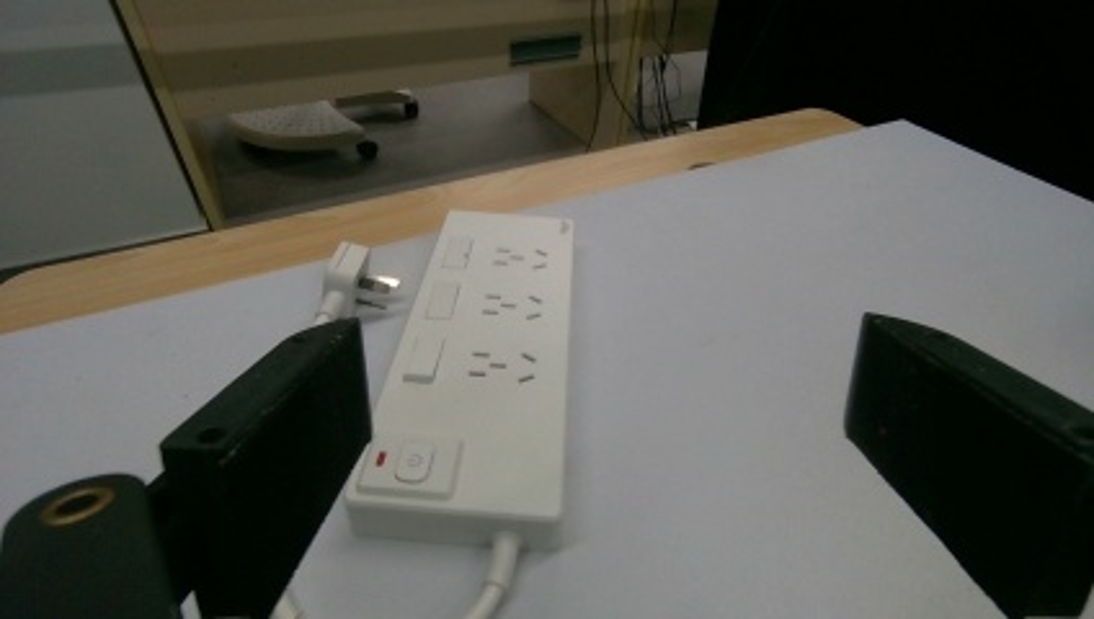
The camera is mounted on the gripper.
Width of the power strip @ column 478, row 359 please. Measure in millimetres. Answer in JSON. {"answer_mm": 85}
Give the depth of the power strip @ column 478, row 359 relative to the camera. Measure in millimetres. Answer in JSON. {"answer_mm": 274}
